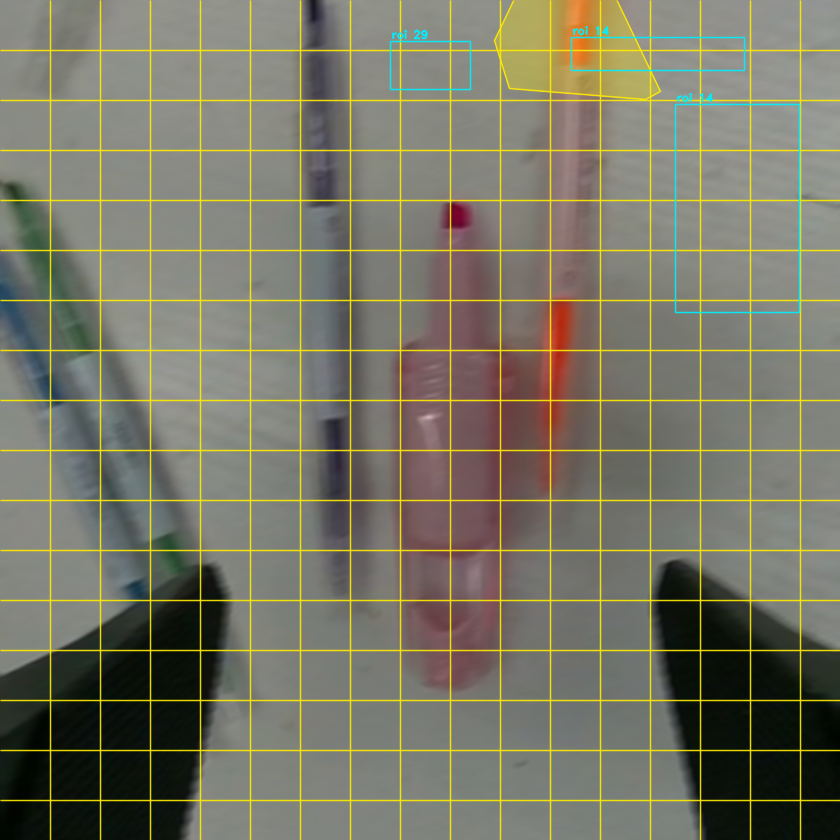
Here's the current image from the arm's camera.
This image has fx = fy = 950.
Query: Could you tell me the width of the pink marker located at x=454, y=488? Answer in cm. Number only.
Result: 2.6
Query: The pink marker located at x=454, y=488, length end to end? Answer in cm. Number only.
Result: 11.4
